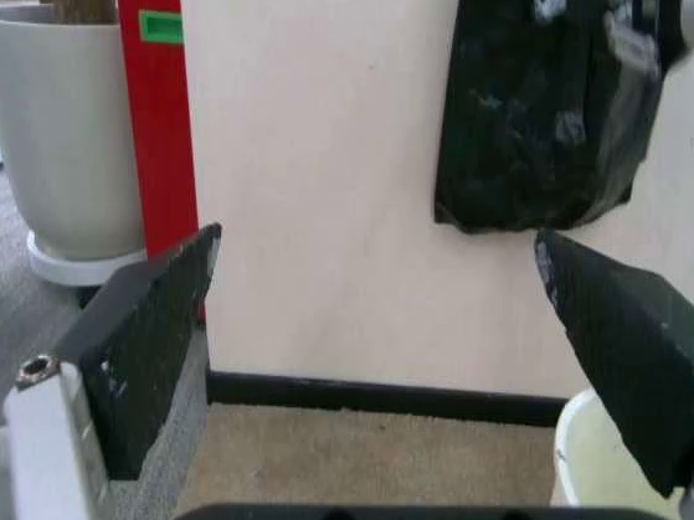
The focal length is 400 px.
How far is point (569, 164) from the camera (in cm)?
57.0
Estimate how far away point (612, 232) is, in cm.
65.8
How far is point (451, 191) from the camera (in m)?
0.607
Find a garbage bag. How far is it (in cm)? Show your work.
Location: (549, 118)
Endpoints: (449, 73), (659, 97)
Span in pixels = sqrt((659 - 449)^2 + (97 - 73)^2) = 211 px
True span ≈ 29.5 cm
Distance = focal length * true span / span in pixels = 400 * 29.5 / 211 = 55.9 cm
